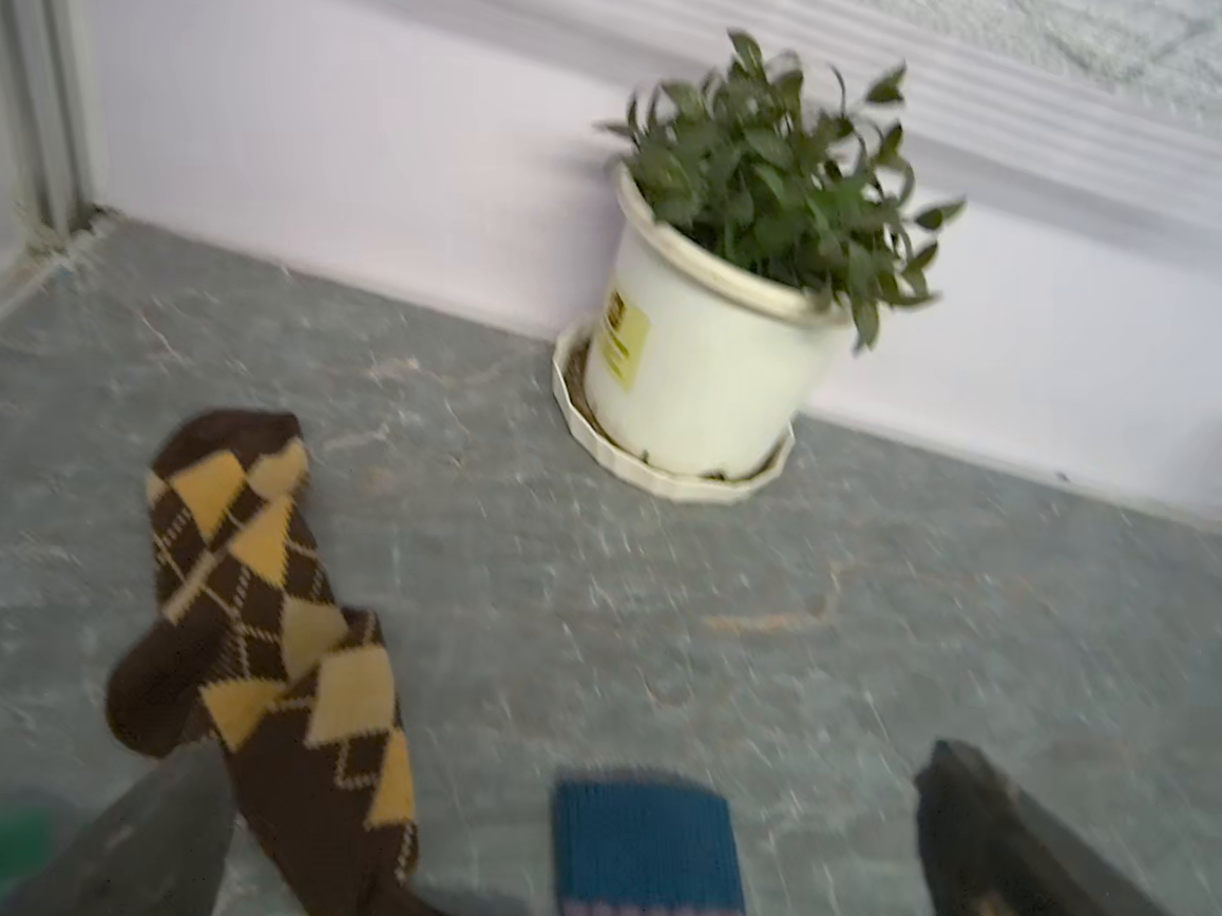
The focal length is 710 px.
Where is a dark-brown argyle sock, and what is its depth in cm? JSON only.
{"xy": [262, 668], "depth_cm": 28.0}
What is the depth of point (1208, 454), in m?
0.57
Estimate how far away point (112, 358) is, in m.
0.40
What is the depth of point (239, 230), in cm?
51.8
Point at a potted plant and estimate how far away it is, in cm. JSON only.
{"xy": [775, 246], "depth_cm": 33.6}
